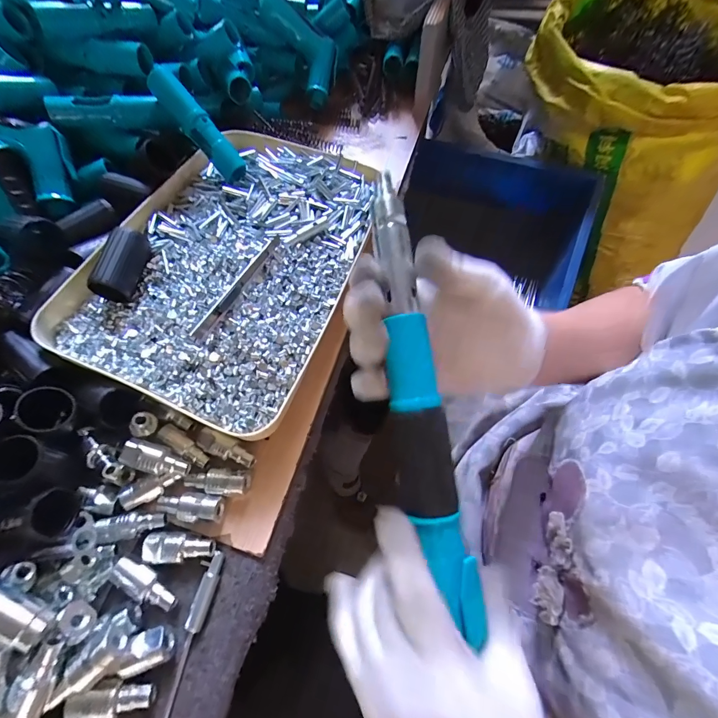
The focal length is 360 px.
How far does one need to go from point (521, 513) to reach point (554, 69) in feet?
2.24

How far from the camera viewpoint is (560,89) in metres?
0.59

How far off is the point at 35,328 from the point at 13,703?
0.25 meters

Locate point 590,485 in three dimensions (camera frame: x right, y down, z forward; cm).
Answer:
(14.2, 7.9, 22.5)

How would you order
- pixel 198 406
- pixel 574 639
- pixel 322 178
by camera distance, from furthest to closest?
1. pixel 322 178
2. pixel 198 406
3. pixel 574 639

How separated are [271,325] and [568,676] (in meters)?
0.31

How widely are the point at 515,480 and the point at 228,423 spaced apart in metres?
0.25

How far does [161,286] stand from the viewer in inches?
12.97

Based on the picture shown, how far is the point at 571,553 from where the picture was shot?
0.23 m

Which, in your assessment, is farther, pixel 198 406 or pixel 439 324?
pixel 198 406

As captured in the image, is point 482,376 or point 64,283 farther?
point 64,283

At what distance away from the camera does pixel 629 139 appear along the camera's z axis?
1.903ft

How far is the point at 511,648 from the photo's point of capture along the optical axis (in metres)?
0.20

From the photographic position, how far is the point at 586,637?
210 millimetres

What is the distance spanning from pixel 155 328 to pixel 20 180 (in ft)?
0.73

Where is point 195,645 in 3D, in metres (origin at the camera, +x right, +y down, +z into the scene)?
(-0.118, 0.206, 0.251)

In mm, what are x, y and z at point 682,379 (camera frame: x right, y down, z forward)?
(185, 12, 211)

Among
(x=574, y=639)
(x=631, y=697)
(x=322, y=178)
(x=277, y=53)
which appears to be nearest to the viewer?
(x=631, y=697)

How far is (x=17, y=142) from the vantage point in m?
0.34

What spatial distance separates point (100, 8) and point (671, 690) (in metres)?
0.73

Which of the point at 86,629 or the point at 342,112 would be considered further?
the point at 342,112

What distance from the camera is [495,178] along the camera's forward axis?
0.69 m

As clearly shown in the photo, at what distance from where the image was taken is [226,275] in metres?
0.33
